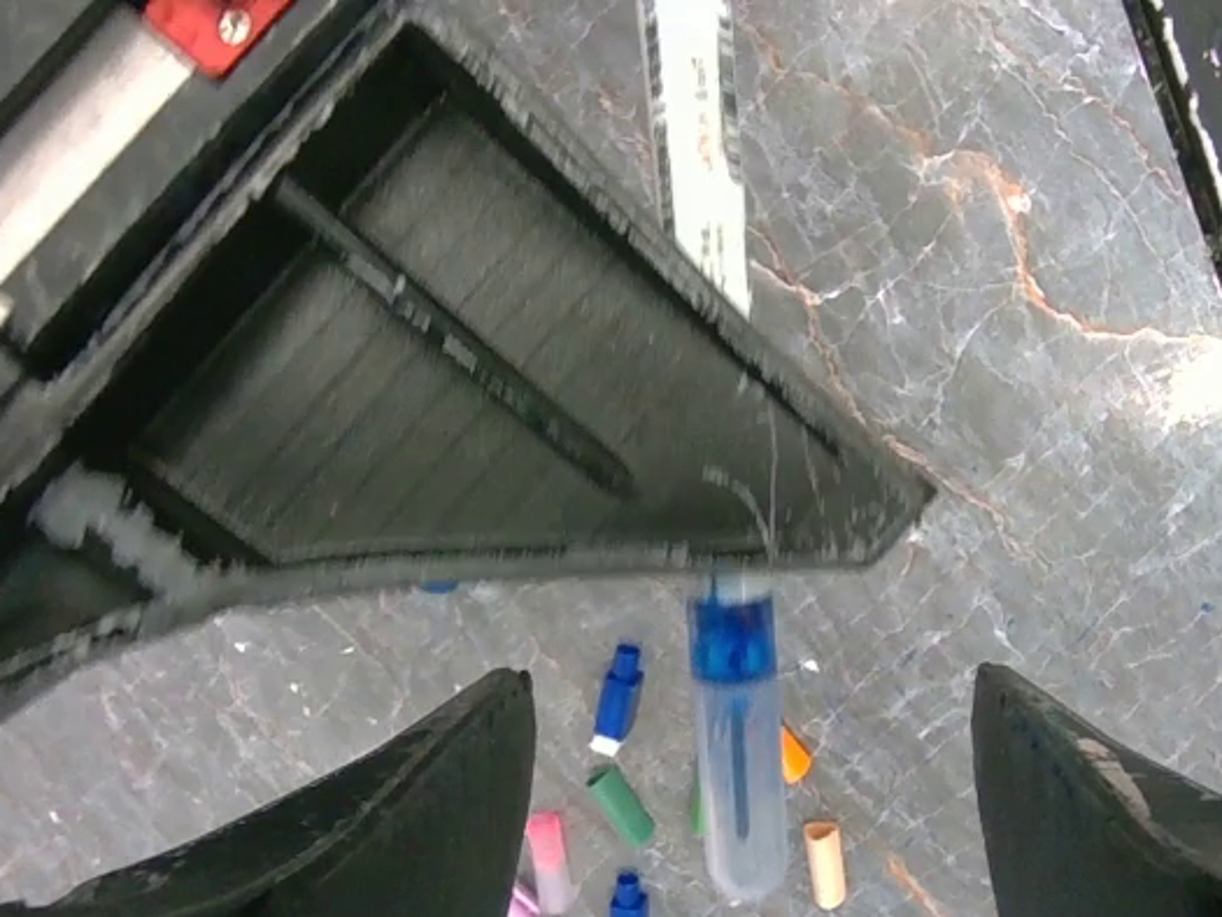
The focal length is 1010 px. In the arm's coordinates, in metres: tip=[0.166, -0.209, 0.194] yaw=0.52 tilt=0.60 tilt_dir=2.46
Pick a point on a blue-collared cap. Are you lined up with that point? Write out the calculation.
Blue-collared cap: at (739, 804)
Where the gripper would land if lowered straight down: (749, 687)
Offset right in the image ≈ 0.002 m
Offset up in the image ≈ -0.013 m
Image right, in the arm's axes = (cos(yaw), sin(yaw)) = (cos(0.52), sin(0.52)) = (0.868, 0.497)
Image up, in the arm's axes = (-sin(yaw), cos(yaw)) = (-0.497, 0.868)
Move = offset right × image right + offset up × image up = 0.002 × (0.868, 0.497) + (-0.013) × (-0.497, 0.868) = (0.008, -0.010) m
Goal = tip + move = (0.166, -0.209) + (0.008, -0.010) = (0.174, -0.219) m
Length of the move = √(0.008² + (-0.010)²) = 0.013 m
Lined up (within 0.02 m)? 0.013 < 0.02, so yes
